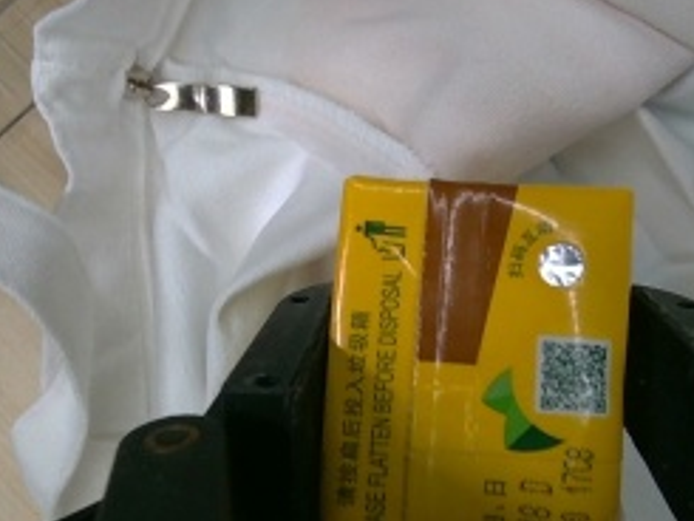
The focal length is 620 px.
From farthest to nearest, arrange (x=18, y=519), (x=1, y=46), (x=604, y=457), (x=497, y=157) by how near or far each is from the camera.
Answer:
(x=1, y=46) > (x=18, y=519) > (x=497, y=157) > (x=604, y=457)

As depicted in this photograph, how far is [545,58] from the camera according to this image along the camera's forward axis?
0.496ft

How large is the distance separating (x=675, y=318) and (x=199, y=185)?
0.129 metres

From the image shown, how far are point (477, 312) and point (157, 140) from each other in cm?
13.7

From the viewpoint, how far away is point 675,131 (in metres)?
0.167

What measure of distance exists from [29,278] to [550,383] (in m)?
0.114

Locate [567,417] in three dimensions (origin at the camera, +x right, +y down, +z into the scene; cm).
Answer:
(2.7, 1.9, 7.2)

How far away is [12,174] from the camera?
208 millimetres

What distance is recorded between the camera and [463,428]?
73 mm

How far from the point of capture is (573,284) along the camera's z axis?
0.074 metres

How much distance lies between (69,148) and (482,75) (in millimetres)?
104

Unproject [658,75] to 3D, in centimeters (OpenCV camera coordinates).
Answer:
(8.2, -4.9, 15.5)

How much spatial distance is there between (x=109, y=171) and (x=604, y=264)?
0.142m

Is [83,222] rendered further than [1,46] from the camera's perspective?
No

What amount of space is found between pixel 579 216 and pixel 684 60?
0.360ft

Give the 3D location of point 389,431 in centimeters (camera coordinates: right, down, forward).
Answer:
(0.5, 2.1, 7.5)

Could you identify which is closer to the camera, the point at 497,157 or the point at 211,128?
the point at 497,157

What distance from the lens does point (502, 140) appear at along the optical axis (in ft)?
0.480

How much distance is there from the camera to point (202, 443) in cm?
6.5

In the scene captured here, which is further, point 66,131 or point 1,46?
point 1,46

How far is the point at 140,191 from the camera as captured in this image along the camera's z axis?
0.608ft

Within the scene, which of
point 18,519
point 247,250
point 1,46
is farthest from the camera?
point 1,46

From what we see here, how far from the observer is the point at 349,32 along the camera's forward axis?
0.175 metres
